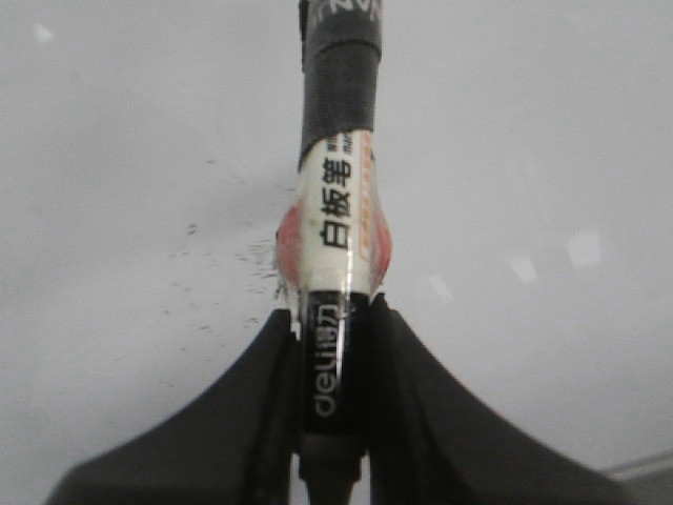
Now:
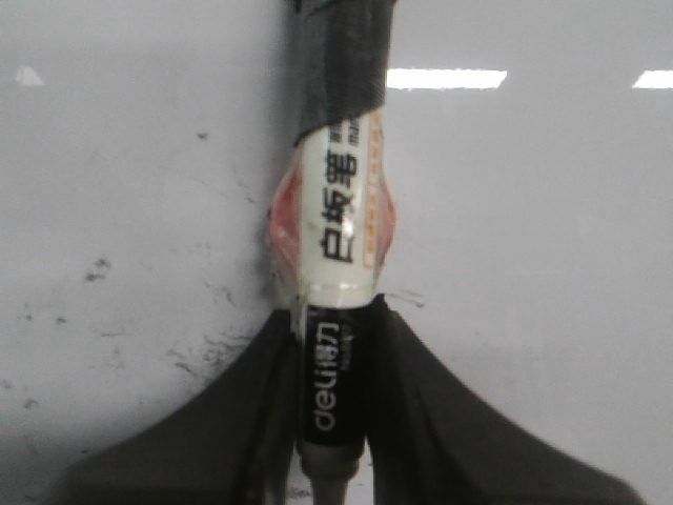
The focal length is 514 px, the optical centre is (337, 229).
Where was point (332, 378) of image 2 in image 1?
moved
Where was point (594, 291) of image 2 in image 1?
[422, 175]
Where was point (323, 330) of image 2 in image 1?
moved
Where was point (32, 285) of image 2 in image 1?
[167, 242]
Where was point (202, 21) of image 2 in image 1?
[195, 114]
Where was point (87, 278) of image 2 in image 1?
[188, 233]
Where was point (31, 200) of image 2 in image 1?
[154, 208]
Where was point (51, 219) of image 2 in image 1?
[165, 214]
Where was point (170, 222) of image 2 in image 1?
[213, 201]
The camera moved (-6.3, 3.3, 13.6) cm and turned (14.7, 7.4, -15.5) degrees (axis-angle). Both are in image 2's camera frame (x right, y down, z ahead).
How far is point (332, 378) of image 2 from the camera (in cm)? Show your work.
Match in image 1: it moved, so can't triangulate
Depth ≈ 11.0 cm
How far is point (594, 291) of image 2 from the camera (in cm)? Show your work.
Match in image 1: (422, 175)
Lens distortion: small
With the camera's turn undone = (422, 175) rotated by (-14.7, -7.4, 15.5) degrees = (349, 322)
Shift in x = 349 − 594 = -245 px
Pixels from centre = 349 − 337 = 12 px
Depth = (focal length × move right − pixels from centre × move ahead) ÷ shift = (514 × (-6.3) − 12 × 13.6) ÷ (-245) = (-3238.2 − 163.2) ÷ (-245) = -3401.4 ÷ (-245) = 13.9 cm
